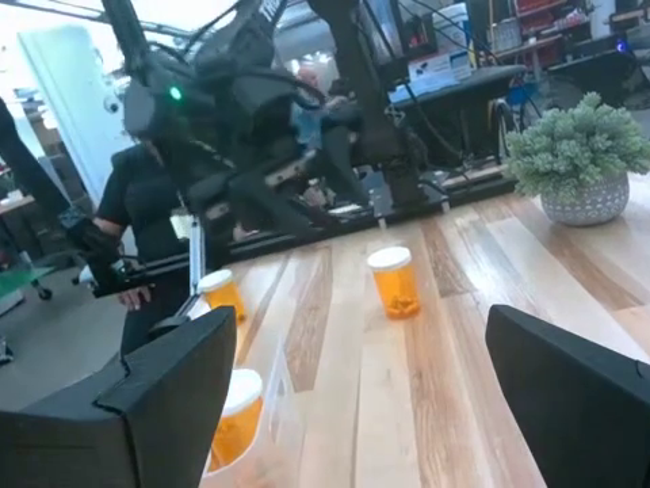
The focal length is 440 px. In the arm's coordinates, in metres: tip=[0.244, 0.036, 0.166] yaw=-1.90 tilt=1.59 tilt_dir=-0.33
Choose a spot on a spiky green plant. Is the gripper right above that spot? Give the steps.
Spiky green plant: pixel (585, 144)
Going straight down, the gripper lands: below the picture
Error right in the picture ≈ 0.253 m
Error up in the picture ≈ 0.367 m
Picture right, in the arm's axes = (cos(yaw), sin(yaw)) = (cos(-1.90), sin(-1.90)) = (-0.323, -0.946)
Picture up, in the arm's axes = (-sin(yaw), cos(yaw)) = (0.946, -0.323)
Move = error right × picture right + error up × picture up = 0.253 × (-0.323, -0.946) + 0.367 × (0.946, -0.323) = (0.265, -0.358) m
Target = tip + move = (0.244, 0.036) + (0.265, -0.358) = (0.509, -0.322) m
Length of the move = √(0.265² + (-0.358)²) = 0.445 m
Lined up (within 0.02 m)? 0.445 ≥ 0.02, so no
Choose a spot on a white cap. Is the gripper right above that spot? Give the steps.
White cap: pixel (390, 258)
Going straight down, the gripper lands: below the picture
Error right in the picture ≈ 0.030 m
Error up in the picture ≈ 0.327 m
Picture right, in the arm's axes = (cos(yaw), sin(yaw)) = (cos(-1.90), sin(-1.90)) = (-0.323, -0.946)
Picture up, in the arm's axes = (-sin(yaw), cos(yaw)) = (0.946, -0.323)
Move = error right × picture right + error up × picture up = 0.030 × (-0.323, -0.946) + 0.327 × (0.946, -0.323) = (0.300, -0.134) m
Target = tip + move = (0.244, 0.036) + (0.300, -0.134) = (0.544, -0.098) m
Length of the move = √(0.300² + (-0.134)²) = 0.329 m
Lined up (within 0.02 m)? 0.329 ≥ 0.02, so no
